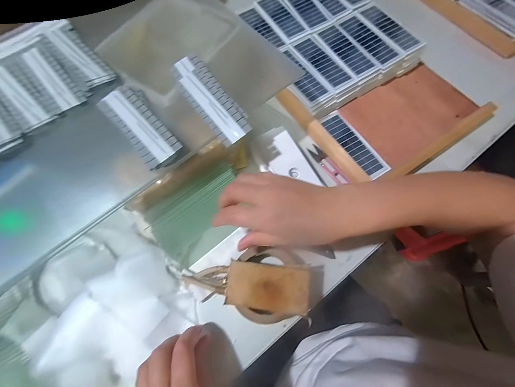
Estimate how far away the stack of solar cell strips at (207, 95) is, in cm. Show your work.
Endpoints: (178, 60), (242, 138)
True span ≈ 12.9 cm
Span in pixels = sqrt((242 - 178)^2 + (138 - 60)^2) = 101 px
Focal length ≈ 220 px
Depth = focal length * true span / span in pixels = 220 * 12.9 / 101 = 28.1 cm
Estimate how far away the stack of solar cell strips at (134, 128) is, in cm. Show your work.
Endpoints: (112, 91), (171, 164)
True span ≈ 11.5 cm
Span in pixels = sqrt((171 - 112)^2 + (164 - 91)^2) = 94 px
Depth = focal length * true span / span in pixels = 220 * 11.5 / 94 = 26.9 cm
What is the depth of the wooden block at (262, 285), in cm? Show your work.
Endpoints: (226, 284), (309, 292)
True span ≈ 10.1 cm
Span in pixels = sqrt((309 - 226)^2 + (292 - 284)^2) = 83 px
Depth = focal length * true span / span in pixels = 220 * 10.1 / 83 = 26.8 cm
